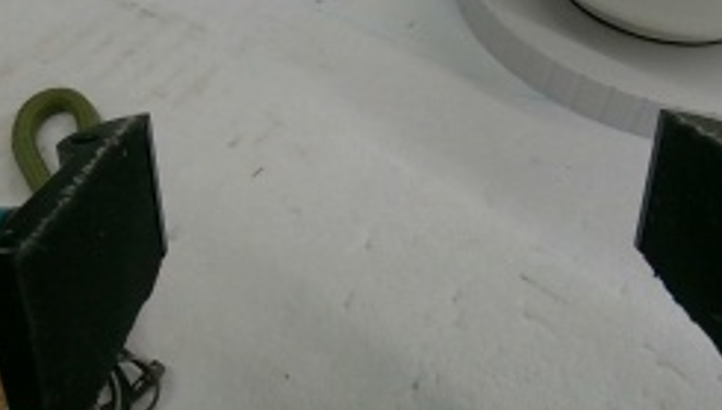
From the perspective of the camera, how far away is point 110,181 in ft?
0.295

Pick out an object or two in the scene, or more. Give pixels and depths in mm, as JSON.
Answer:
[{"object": "keychain", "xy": [42, 128], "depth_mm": 204}]

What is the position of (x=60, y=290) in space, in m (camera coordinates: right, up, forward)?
(-0.036, -0.010, 0.077)

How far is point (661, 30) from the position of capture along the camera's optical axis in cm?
19.8

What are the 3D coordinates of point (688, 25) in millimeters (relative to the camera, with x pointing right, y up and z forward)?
(95, 52, 186)

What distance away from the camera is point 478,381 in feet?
0.501

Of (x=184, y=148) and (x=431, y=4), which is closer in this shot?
(x=184, y=148)

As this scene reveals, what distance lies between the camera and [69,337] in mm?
79

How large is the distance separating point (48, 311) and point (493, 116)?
159 mm

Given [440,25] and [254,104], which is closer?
[254,104]

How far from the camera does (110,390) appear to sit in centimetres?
15.1

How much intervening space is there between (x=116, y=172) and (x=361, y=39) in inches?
6.04

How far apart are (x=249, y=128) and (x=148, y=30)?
0.216 ft

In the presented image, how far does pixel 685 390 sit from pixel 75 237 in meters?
0.138

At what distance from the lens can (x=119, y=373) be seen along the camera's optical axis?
6.00 inches

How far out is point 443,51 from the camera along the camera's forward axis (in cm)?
22.7

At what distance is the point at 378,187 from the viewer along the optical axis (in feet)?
0.617
